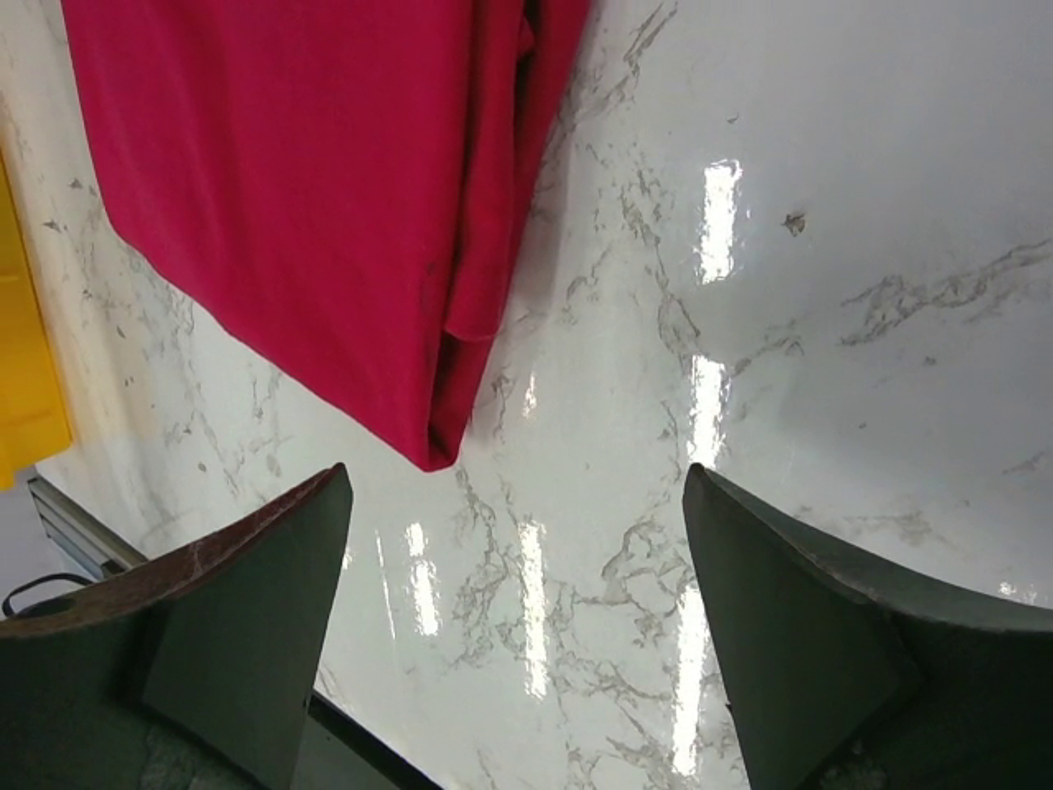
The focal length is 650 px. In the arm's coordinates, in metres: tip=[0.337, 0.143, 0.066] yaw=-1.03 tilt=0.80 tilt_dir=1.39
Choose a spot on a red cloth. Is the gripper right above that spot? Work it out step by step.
Red cloth: at (320, 165)
Going straight down, the gripper lands at: (630, 413)
Error right in the image ≈ -0.108 m
Error up in the image ≈ 0.068 m
Image right, in the arm's axes = (cos(yaw), sin(yaw)) = (cos(-1.03), sin(-1.03)) = (0.515, -0.857)
Image up, in the arm's axes = (-sin(yaw), cos(yaw)) = (0.857, 0.515)
Move = error right × image right + error up × image up = -0.108 × (0.515, -0.857) + 0.068 × (0.857, 0.515) = (0.003, 0.128) m
New position = tip + move = (0.337, 0.143) + (0.003, 0.128) = (0.340, 0.271) m
Distance to move = √(0.003² + 0.128²) = 0.128 m
Lined up (within 0.02 m)? 0.128 ≥ 0.02, so no
